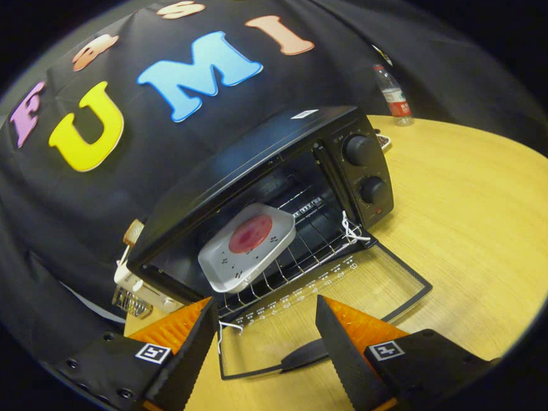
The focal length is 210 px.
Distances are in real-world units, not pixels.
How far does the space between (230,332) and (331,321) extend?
0.722 ft

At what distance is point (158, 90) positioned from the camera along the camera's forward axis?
48.7 cm

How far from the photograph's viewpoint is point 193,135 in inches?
22.79

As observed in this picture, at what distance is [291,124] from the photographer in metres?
0.237

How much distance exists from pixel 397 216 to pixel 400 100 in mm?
381

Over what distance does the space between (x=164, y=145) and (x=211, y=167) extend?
1.333 ft

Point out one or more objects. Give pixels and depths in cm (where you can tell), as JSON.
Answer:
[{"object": "black toaster oven", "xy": [264, 169], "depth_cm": 18.8}, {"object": "plug", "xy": [132, 282], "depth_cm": 29.3}, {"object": "wire rack", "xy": [302, 251]}, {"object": "plastic bottle", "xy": [394, 97], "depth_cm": 38.7}, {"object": "white square dish", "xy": [246, 246]}]

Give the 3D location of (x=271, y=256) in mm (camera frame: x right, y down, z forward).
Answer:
(-3, 71, 245)

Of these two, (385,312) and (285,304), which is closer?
(385,312)

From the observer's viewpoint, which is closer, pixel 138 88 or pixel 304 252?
pixel 304 252

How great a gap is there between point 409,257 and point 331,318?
174 mm

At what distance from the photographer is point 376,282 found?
0.692 ft

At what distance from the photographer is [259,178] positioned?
189 mm

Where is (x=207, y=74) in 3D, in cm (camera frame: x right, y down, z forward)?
(-20.9, -49.4, 51.1)

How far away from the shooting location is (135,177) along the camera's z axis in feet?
1.840

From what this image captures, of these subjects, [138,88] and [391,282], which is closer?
[391,282]

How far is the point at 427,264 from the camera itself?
0.623ft

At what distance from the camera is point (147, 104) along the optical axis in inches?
19.43
